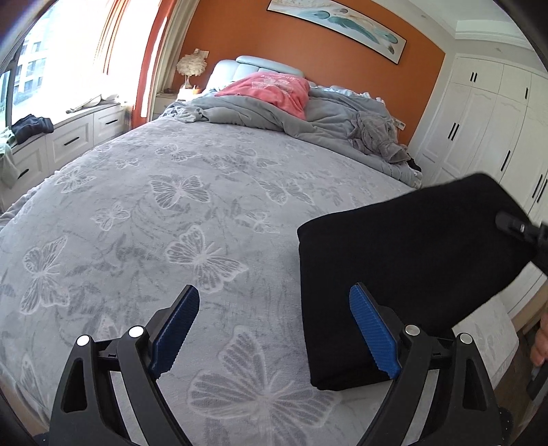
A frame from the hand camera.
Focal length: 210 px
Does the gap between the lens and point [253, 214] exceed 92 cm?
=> No.
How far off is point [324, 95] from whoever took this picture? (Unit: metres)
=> It's roughly 1.461 m from the lens.
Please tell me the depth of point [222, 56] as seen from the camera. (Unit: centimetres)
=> Maybe 151.8 cm.
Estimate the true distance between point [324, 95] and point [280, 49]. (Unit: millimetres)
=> Best guess: 712 mm.
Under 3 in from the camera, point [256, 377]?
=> No.
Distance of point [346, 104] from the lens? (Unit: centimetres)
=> Approximately 146.8 cm.
